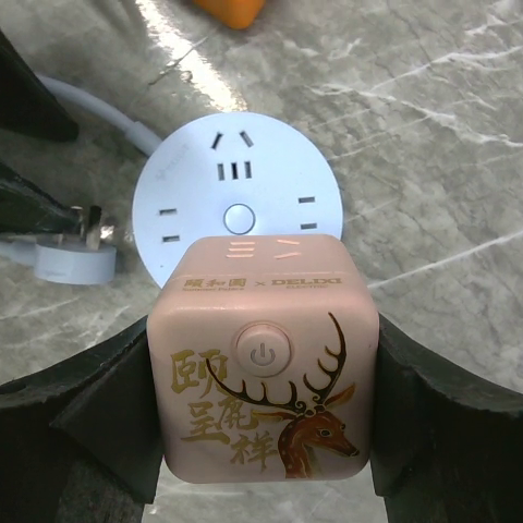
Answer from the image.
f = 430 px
- What gripper opening do I need for the pink cube adapter at pixel 265,360?
- 54 mm
